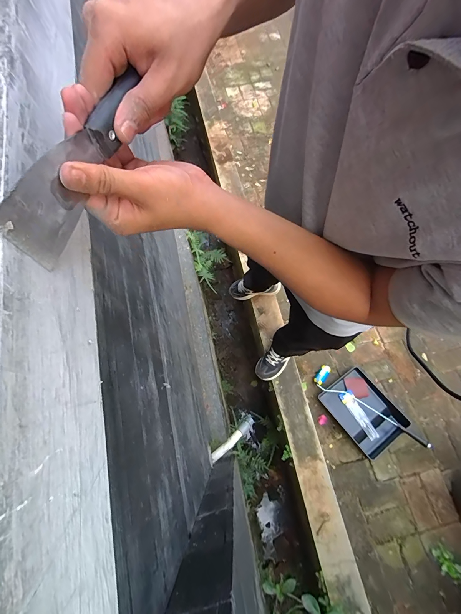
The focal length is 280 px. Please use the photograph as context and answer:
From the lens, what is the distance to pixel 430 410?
4.757 feet

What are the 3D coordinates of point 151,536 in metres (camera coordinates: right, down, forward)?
(-0.104, 0.304, 0.366)

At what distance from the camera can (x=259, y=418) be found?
1.581 m

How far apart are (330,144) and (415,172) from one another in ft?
0.331

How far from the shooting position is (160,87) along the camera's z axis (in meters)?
0.202

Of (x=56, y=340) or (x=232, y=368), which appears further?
(x=232, y=368)

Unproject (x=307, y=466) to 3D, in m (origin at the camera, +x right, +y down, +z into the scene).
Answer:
(0.326, 0.678, 1.175)

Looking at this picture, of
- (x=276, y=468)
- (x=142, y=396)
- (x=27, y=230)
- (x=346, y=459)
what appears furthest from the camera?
(x=276, y=468)

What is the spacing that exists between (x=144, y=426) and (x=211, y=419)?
90.7cm

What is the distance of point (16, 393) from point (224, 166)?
1934 millimetres

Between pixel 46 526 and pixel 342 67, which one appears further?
pixel 342 67

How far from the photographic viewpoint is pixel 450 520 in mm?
1317

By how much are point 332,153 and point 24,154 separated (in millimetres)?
257

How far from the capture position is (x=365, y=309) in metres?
0.314

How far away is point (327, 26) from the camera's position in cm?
20.6

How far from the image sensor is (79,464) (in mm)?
181

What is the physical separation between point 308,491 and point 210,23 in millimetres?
1367

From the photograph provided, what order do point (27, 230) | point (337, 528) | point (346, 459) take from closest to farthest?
1. point (27, 230)
2. point (337, 528)
3. point (346, 459)

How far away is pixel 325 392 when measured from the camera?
1435mm

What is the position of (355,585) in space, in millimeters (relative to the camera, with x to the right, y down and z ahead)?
(468, 1045, 1036)

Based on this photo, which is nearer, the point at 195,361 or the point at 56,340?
the point at 56,340

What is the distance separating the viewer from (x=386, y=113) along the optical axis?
188 mm

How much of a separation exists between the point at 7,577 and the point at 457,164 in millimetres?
308
